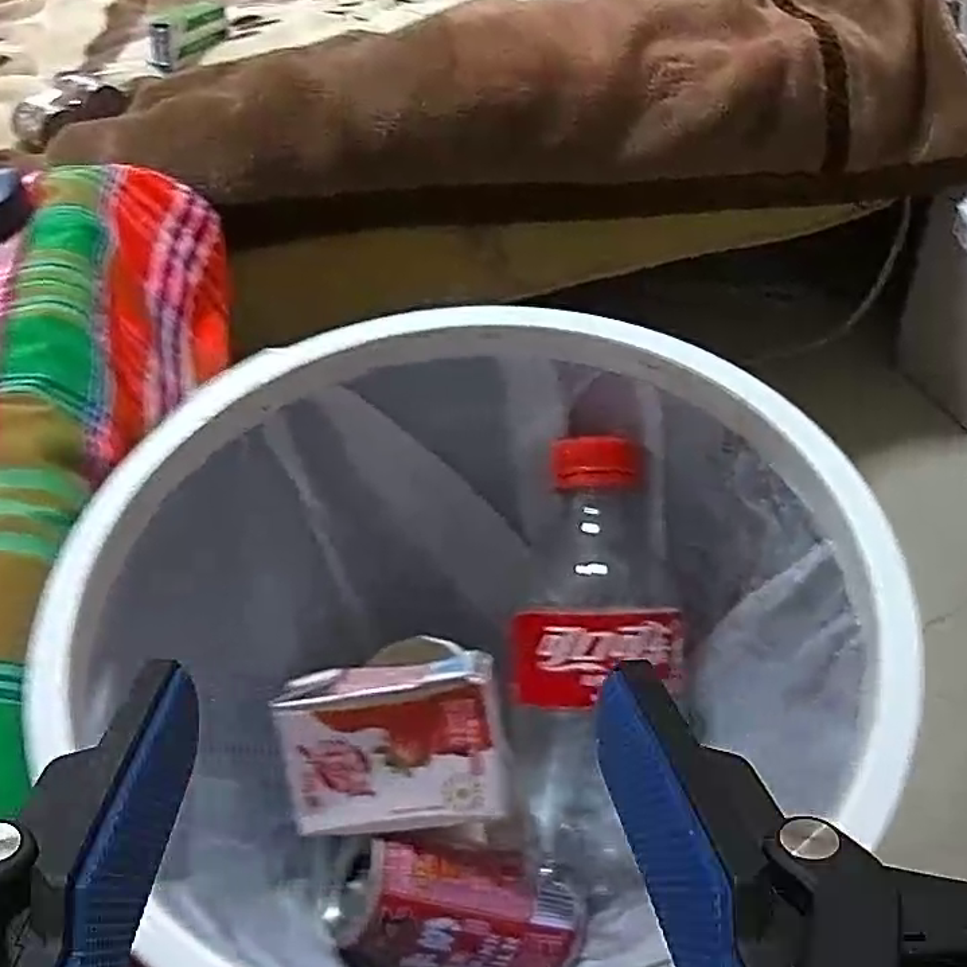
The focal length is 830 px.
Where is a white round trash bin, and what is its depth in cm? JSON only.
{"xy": [881, 550], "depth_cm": 19.5}
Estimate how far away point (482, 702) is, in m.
0.255
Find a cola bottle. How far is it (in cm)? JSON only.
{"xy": [592, 619], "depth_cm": 25.7}
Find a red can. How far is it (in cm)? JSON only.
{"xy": [464, 921], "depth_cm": 24.6}
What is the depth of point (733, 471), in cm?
25.7
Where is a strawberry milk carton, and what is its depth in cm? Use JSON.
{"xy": [390, 753], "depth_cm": 26.0}
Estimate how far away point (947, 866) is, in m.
0.538
